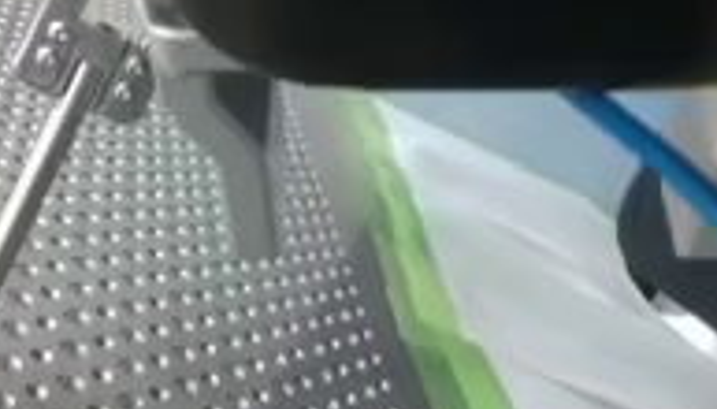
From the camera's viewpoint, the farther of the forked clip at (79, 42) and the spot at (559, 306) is the spot at (559, 306).
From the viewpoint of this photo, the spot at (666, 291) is 93.5 cm away.
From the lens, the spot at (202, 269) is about 48.0 cm away.
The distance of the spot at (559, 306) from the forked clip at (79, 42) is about 48.6 cm.
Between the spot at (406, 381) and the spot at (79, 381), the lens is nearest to the spot at (79, 381).
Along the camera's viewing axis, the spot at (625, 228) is 98.5 cm out.
